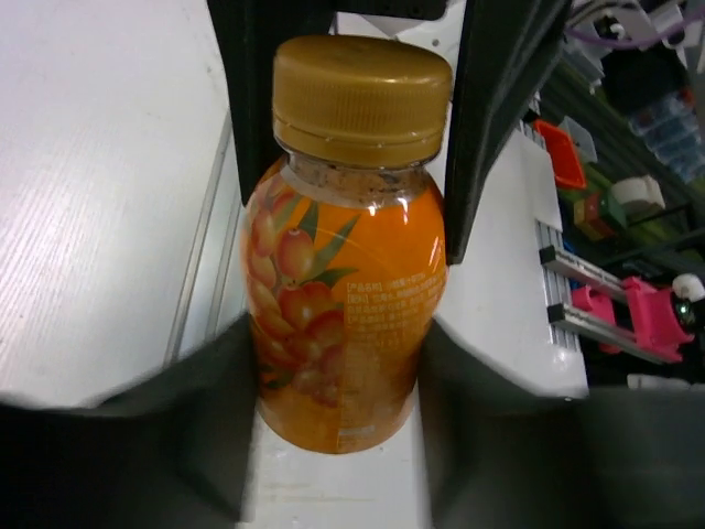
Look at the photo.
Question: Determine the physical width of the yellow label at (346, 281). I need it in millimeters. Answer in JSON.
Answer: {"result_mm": 47}

